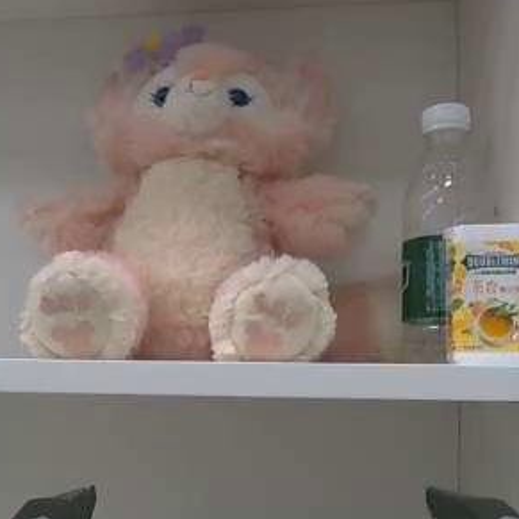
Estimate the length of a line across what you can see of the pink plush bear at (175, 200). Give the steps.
Physical size ≈ 21.8 cm
Opposite edges: (62, 199), (371, 203)
Size in the image = √((371 − 62)² + (203 − 199)²) = 309 px
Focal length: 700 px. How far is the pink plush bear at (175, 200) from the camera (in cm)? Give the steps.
Distance from the camera = focal length × physical size / size in the image = 700 × 21.8 / 309 = 49.4 cm
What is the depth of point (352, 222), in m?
0.484
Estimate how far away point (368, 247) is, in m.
0.570
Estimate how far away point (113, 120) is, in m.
0.530
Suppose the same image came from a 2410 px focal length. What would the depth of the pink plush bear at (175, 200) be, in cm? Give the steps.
Distance from the camera = focal length × physical size / size in the image = 2410 × 21.8 / 309 = 170.0 cm
